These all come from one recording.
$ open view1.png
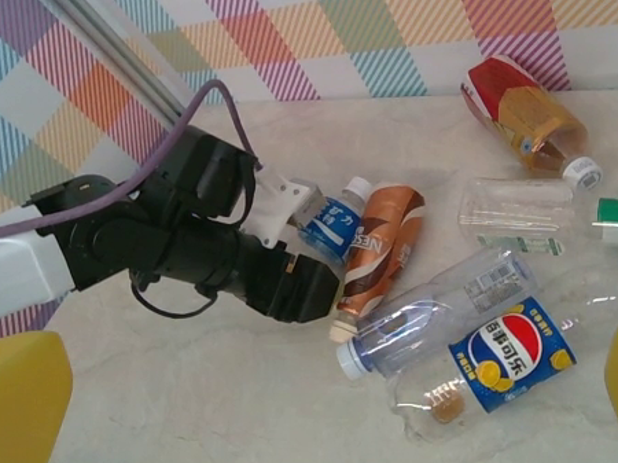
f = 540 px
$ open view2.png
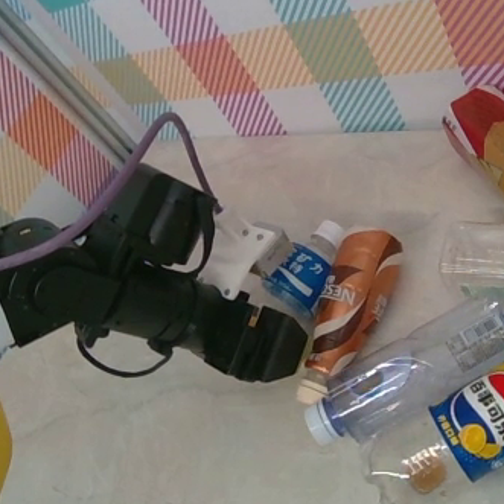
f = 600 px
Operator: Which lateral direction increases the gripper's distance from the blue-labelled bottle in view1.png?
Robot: left
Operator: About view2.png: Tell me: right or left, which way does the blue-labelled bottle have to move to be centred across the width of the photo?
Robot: left
